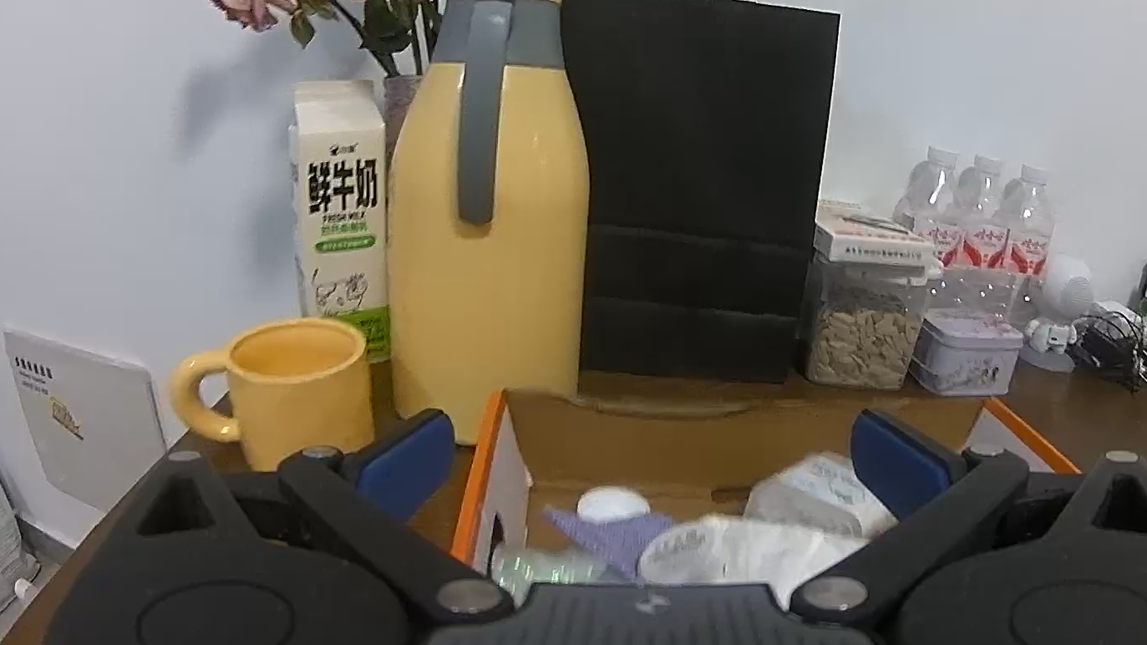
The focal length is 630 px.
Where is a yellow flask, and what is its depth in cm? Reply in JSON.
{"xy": [489, 236], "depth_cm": 36.1}
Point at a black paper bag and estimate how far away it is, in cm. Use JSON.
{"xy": [697, 196], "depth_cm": 51.4}
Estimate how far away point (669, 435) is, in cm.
35.7
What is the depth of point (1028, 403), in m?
0.53
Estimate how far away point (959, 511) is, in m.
0.07
